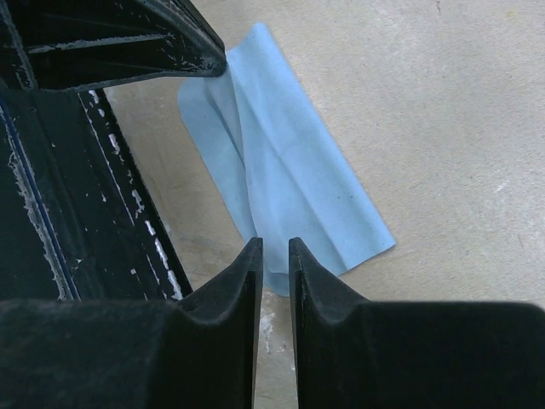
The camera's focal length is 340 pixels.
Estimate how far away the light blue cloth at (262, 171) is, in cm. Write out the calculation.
True size: about 6.6 cm
Opposite edges: (222, 196), (328, 132)
Apparent size = sqrt((328 - 222)^2 + (196 - 132)^2) = 124 px
Depth = focal length * true size / apparent size = 340 * 6.6 / 124 = 18.1 cm
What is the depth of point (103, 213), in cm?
19.6
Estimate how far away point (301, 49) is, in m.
0.181
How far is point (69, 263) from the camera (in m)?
0.196
